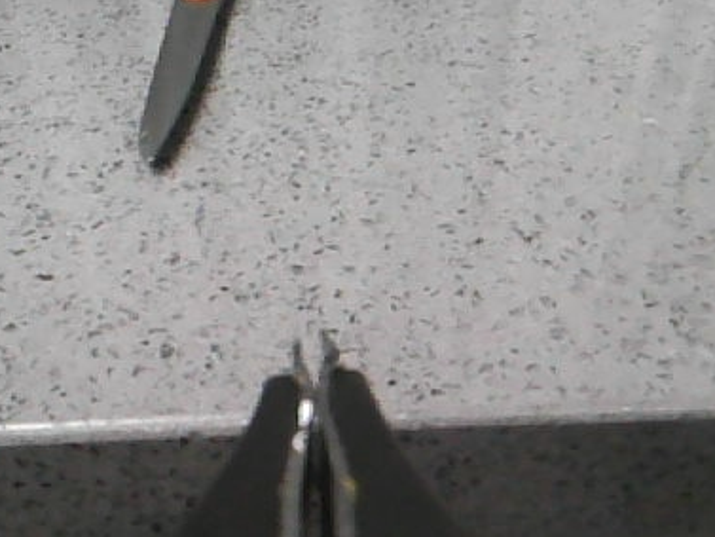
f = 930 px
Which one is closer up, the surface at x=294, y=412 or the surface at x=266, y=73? the surface at x=294, y=412
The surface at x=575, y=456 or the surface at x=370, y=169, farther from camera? the surface at x=370, y=169
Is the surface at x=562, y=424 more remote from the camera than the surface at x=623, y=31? no
